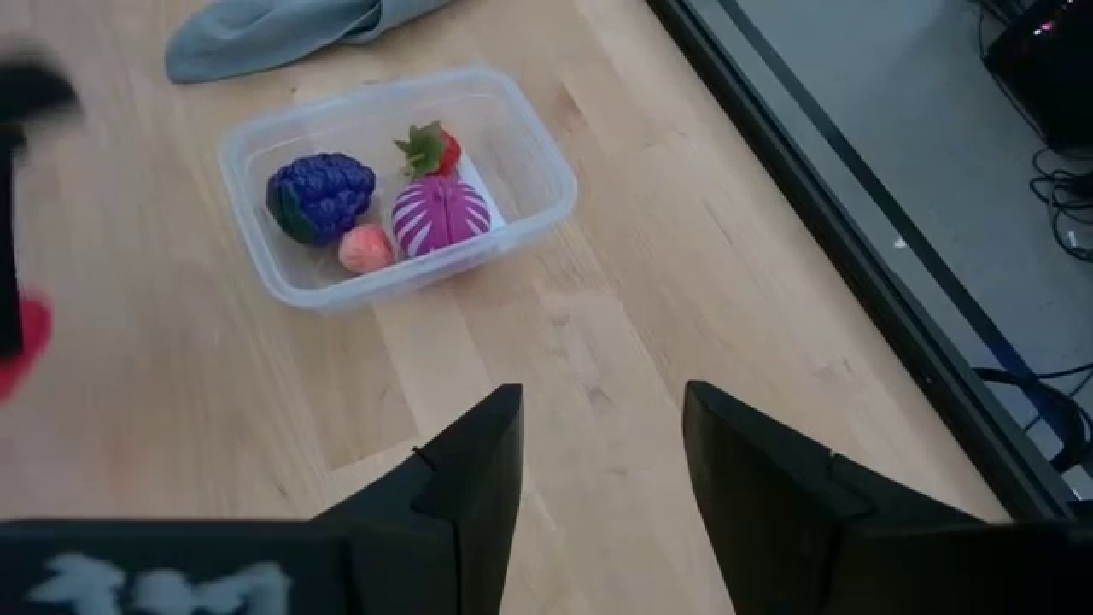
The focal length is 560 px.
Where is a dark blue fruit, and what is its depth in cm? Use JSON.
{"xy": [320, 192], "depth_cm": 29.5}
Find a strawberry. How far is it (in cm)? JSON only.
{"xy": [431, 151], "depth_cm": 33.6}
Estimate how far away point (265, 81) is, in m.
0.38
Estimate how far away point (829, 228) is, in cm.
38.0
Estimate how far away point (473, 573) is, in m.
0.07
